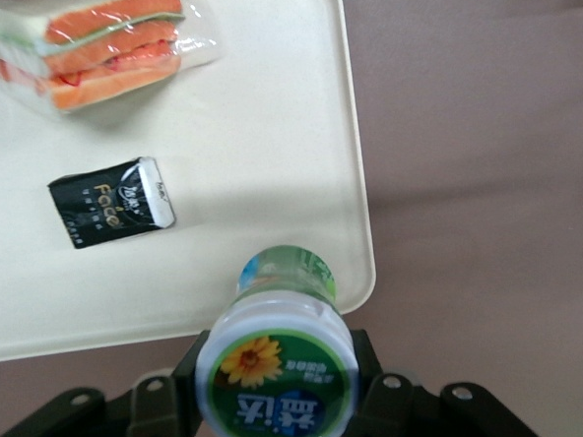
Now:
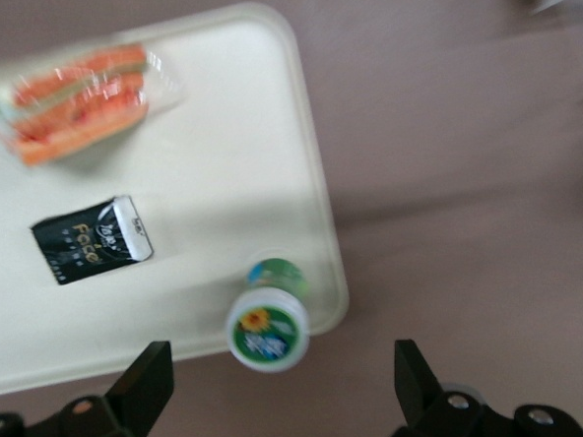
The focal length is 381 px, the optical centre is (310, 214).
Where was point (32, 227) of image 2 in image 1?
[49, 185]
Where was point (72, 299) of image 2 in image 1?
[87, 265]
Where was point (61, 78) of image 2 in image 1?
[97, 16]
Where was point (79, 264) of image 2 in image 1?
[98, 227]
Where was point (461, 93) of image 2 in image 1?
[514, 68]
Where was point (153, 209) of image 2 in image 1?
[178, 173]
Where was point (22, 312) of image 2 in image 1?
[33, 276]
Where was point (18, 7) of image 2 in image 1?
out of view
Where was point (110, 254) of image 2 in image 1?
[132, 218]
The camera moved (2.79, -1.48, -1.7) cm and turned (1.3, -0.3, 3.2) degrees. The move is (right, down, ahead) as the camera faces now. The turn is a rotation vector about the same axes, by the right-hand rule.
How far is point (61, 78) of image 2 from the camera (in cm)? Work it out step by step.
Match in image 1: (97, 16)
Lens distortion: small
With the camera's turn undone = (97, 16) rotated by (-1.3, 0.3, -3.2) degrees = (92, 39)
Shift in y = 39 − 78 = -39 px
Pixels from centre = 39 − 214 = -175 px
Depth = (focal length × move down − pixels from centre × move ahead) ÷ shift = (381 × (-1.48) − (-175) × (-1.7)) ÷ (-39) = (-563.88 − 297.5) ÷ (-39) = -861.38 ÷ (-39) = 22.1 cm
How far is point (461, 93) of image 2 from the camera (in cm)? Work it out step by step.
Match in image 1: (514, 68)
Lens distortion: small
With the camera's turn undone = (514, 68) rotated by (-1.3, 0.3, -3.2) degrees = (507, 66)
Shift in x = 507 − 461 = 46 px
Pixels from centre = 507 − 310 = 197 px
Depth = (focal length × move right − pixels from centre × move ahead) ÷ shift = (381 × 2.79 − 197 × (-1.7)) ÷ 46 = (1062.99 − (-334.9)) ÷ 46 = 1397.89 ÷ 46 = 30.4 cm
